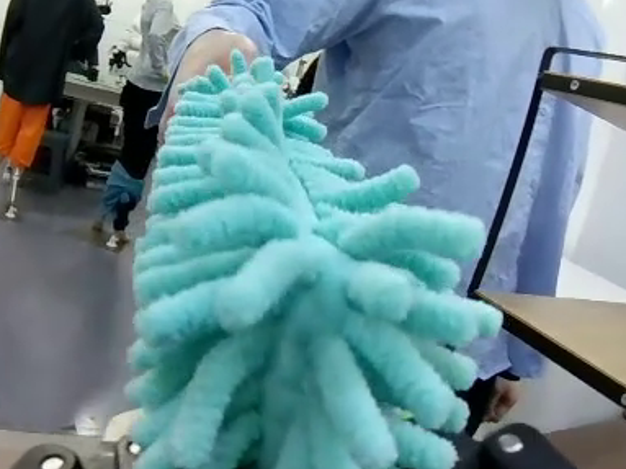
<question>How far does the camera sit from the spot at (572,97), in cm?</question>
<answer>40.6 cm.</answer>
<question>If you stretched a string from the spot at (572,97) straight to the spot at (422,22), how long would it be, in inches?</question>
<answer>9.3 in.</answer>
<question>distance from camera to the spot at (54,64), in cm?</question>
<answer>295.6 cm.</answer>
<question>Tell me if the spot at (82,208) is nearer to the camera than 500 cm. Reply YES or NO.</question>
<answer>YES.</answer>
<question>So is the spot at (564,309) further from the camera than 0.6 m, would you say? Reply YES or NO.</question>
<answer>NO.</answer>
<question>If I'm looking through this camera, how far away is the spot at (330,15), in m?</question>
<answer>0.563 m.</answer>
